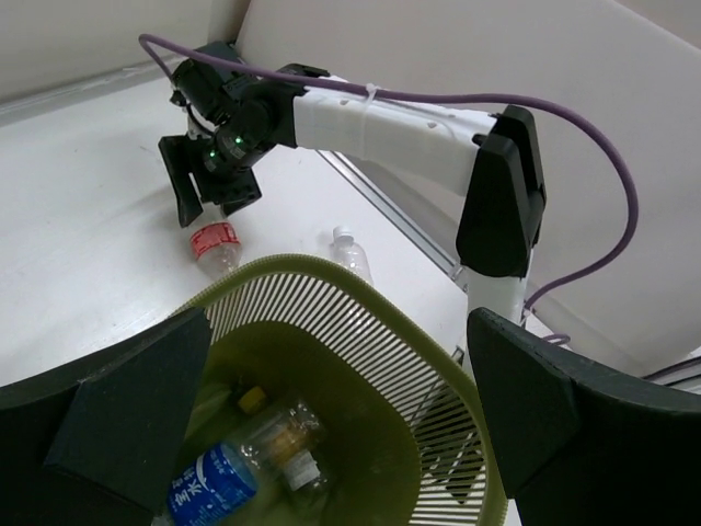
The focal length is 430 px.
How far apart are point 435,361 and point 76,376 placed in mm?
285

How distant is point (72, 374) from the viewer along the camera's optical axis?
88 millimetres

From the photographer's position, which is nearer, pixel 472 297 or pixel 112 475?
pixel 112 475

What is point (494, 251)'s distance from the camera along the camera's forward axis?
0.371 m

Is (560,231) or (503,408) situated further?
(560,231)

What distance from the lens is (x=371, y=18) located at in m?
0.722

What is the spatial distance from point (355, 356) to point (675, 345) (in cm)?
63.6

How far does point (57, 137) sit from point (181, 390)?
655 millimetres

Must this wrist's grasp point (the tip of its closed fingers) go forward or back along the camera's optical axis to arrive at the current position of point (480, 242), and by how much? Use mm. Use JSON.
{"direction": "forward", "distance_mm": 223}

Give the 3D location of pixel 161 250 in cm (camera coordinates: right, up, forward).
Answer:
(-26.7, 2.6, 59.3)

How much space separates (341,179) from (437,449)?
1.822ft

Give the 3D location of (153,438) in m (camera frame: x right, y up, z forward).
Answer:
(-0.051, -0.043, 0.109)

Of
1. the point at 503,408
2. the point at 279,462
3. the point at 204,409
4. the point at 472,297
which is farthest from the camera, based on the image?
the point at 204,409

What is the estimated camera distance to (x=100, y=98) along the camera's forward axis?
675 mm

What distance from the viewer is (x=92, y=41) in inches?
25.75

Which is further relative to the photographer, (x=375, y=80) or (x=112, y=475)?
(x=375, y=80)

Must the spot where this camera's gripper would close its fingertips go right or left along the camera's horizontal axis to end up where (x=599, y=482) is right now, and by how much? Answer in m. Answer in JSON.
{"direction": "right", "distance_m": 0.047}

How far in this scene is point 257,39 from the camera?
86.6cm

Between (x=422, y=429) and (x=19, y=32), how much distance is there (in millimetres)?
710

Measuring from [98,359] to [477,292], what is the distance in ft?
1.201

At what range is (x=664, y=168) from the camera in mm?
606

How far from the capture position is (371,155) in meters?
0.386

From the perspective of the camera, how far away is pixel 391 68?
2.455ft

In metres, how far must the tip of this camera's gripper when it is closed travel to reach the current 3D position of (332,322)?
0.232

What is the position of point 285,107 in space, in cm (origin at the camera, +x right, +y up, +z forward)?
(-6.4, 15.0, 39.8)

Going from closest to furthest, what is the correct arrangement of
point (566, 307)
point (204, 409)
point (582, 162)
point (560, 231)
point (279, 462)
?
1. point (279, 462)
2. point (204, 409)
3. point (582, 162)
4. point (560, 231)
5. point (566, 307)

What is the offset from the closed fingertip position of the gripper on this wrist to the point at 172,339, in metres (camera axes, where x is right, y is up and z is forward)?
(-0.045, -0.004, -0.029)
